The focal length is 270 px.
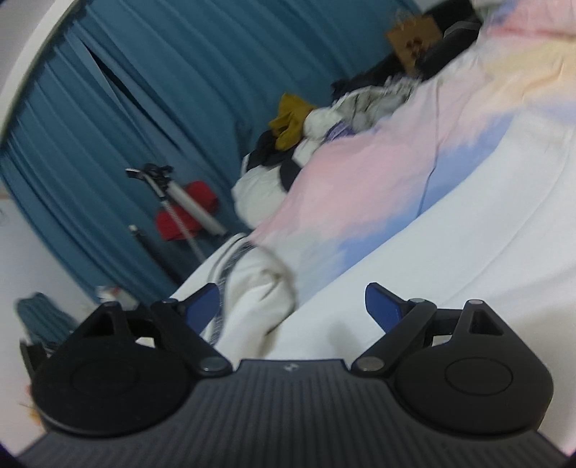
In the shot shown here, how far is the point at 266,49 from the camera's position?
1.31 metres

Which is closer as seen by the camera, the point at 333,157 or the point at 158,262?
the point at 333,157

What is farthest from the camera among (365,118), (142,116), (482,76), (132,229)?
(142,116)

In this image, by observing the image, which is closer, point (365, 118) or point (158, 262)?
point (365, 118)

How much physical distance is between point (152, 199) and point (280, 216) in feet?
4.57

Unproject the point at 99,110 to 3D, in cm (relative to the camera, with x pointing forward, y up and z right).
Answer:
(129.2, 75.7, -127.3)

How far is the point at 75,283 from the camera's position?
1630mm

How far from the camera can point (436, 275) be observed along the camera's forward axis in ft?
0.71

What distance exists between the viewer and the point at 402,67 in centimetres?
130.3

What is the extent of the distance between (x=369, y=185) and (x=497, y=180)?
19.0 centimetres

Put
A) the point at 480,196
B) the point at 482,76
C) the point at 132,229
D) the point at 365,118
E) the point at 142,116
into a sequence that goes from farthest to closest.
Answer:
the point at 142,116 > the point at 132,229 > the point at 365,118 > the point at 482,76 > the point at 480,196

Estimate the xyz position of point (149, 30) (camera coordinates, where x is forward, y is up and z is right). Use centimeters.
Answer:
(115.2, 121.9, -90.0)

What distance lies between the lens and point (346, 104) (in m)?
1.01

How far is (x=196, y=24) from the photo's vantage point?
1193 mm

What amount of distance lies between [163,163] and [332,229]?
1.48 m

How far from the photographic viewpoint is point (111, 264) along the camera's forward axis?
5.520 feet

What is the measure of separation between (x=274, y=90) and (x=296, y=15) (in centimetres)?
51.5

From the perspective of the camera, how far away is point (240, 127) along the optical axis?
1472 mm

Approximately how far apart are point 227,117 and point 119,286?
1510mm

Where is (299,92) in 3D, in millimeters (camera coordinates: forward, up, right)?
(1432, 776, 31)

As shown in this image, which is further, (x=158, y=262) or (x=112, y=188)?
(x=112, y=188)

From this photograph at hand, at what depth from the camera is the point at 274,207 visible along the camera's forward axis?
1.04 metres

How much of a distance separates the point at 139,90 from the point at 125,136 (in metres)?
0.31
